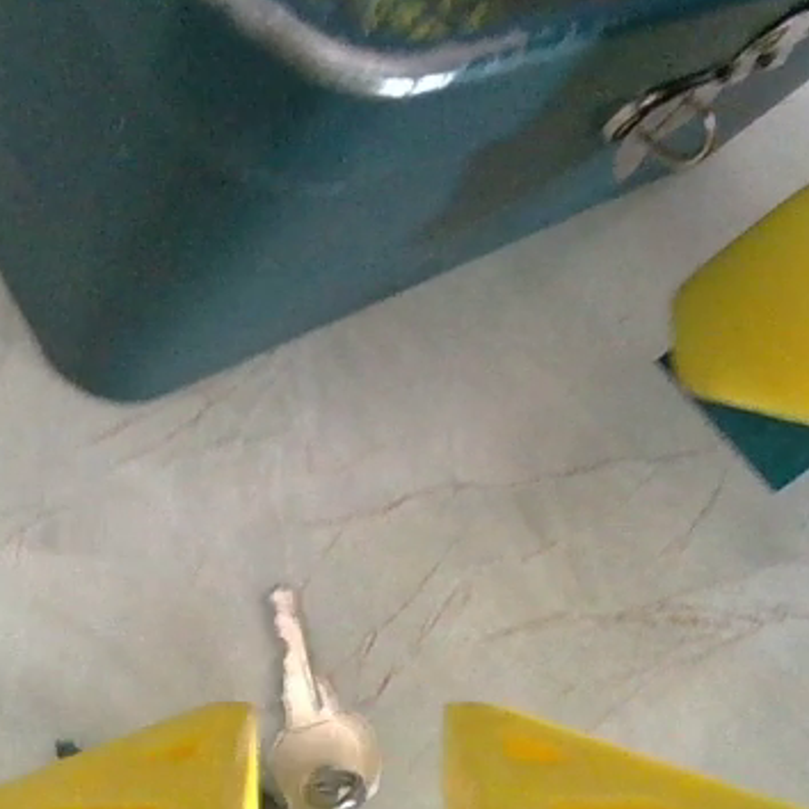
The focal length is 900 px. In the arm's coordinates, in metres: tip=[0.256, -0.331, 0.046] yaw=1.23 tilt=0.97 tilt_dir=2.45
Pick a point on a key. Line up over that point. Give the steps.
Key: pixel (307, 725)
Spot straight below the gripper: (258, 766)
Offset right in the image ≈ 0.007 m
Offset up in the image ≈ 0.006 m
Image right, in the arm's axes = (cos(yaw), sin(yaw)) = (cos(1.23), sin(1.23)) = (0.334, 0.942)
Image up, in the arm's axes = (-sin(yaw), cos(yaw)) = (-0.942, 0.334)
Move = offset right × image right + offset up × image up = 0.007 × (0.334, 0.942) + 0.006 × (-0.942, 0.334) = (-0.003, 0.009) m
Goal = tip + move = (0.256, -0.331) + (-0.003, 0.009) = (0.253, -0.322) m
Distance to move = √((-0.003)² + 0.009²) = 0.009 m
Lined up to begin with (within 0.02 m)? 0.009 < 0.02, so yes
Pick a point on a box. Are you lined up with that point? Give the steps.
Box: pixel (195, 179)
Spot straight below the gripper: (258, 766)
Offset right in the image ≈ -0.028 m
Offset up in the image ≈ 0.043 m
Image right, in the arm's axes = (cos(yaw), sin(yaw)) = (cos(1.23), sin(1.23)) = (0.334, 0.942)
Image up, in the arm's axes = (-sin(yaw), cos(yaw)) = (-0.942, 0.334)
Move = offset right × image right + offset up × image up = -0.028 × (0.334, 0.942) + 0.043 × (-0.942, 0.334) = (-0.050, -0.012) m
Goal = tip + move = (0.256, -0.331) + (-0.050, -0.012) = (0.206, -0.343) m
Distance to move = √((-0.050)² + (-0.012)²) = 0.051 m
Lined up (within 0.02 m)? 0.051 ≥ 0.02, so no
